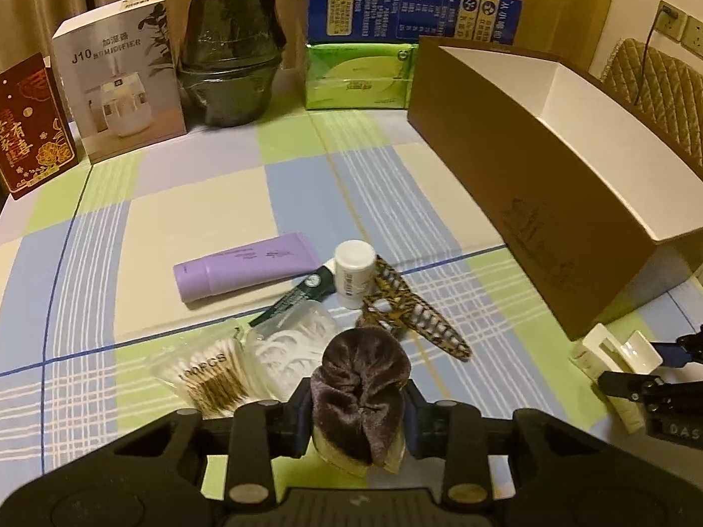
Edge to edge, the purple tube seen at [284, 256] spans 3.1 cm.
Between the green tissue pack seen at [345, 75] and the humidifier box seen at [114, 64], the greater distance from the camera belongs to the green tissue pack.
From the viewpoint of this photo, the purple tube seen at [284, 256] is 27.6 cm away.
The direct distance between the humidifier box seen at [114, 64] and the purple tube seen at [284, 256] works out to 30.2 cm.
